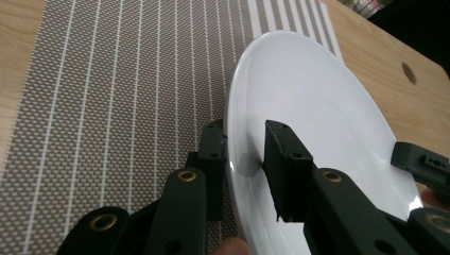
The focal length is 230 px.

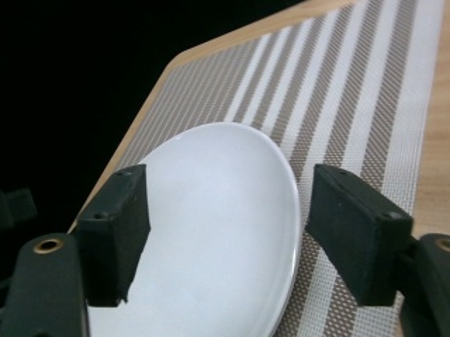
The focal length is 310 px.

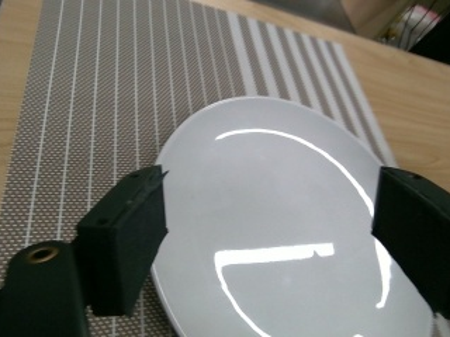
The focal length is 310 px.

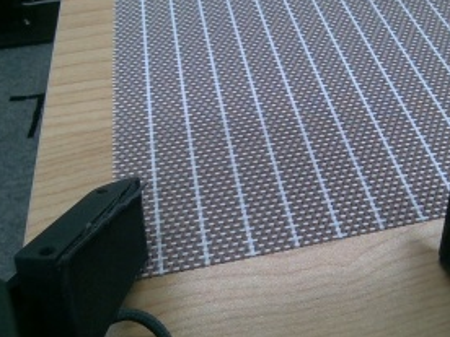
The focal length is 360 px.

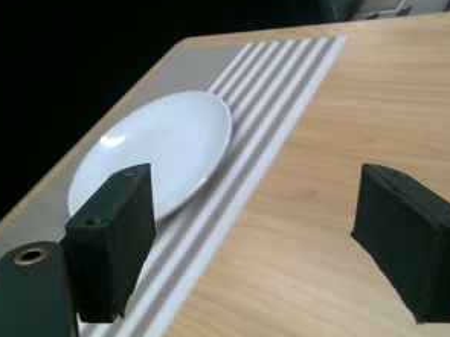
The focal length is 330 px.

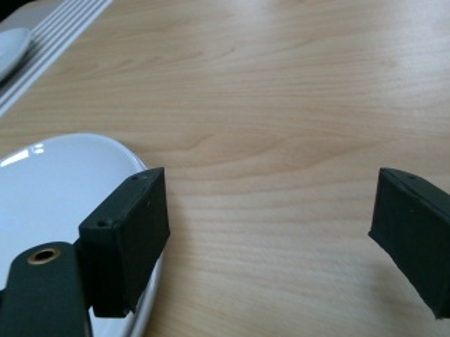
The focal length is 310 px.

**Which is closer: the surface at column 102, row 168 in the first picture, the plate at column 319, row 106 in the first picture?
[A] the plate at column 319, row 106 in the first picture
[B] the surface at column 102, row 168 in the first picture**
[B]

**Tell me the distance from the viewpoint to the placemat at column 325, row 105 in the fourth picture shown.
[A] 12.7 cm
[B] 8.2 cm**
[A]

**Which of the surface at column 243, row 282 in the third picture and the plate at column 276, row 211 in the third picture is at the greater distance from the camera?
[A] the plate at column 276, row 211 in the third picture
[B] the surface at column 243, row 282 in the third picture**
[A]

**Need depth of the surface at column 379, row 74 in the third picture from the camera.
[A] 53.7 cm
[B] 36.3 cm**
[B]

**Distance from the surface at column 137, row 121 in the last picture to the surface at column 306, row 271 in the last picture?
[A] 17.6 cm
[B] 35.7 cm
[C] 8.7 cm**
[A]

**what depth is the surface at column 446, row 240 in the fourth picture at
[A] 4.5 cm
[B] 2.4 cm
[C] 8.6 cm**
[C]

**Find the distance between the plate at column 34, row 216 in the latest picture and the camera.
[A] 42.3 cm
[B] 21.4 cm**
[B]

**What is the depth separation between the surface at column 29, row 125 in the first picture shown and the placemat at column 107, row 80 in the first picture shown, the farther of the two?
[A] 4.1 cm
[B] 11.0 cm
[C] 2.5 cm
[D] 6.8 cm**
[C]

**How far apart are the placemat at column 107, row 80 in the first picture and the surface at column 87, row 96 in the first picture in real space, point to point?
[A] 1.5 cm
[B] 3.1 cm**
[A]

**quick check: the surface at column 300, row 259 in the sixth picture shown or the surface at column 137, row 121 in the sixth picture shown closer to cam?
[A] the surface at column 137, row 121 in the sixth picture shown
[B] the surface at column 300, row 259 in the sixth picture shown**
[B]

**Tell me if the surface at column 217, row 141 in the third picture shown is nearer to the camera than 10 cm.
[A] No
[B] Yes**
[A]

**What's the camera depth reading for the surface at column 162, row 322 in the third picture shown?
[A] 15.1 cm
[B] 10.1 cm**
[A]

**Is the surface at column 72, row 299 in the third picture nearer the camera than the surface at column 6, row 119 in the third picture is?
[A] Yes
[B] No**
[A]

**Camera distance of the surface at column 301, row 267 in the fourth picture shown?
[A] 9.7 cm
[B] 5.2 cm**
[A]

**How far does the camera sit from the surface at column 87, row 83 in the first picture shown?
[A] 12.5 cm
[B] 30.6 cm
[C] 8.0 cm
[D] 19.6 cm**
[A]

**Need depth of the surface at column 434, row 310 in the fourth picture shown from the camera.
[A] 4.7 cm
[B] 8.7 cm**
[B]

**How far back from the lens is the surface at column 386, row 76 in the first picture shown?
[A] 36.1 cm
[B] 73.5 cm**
[A]

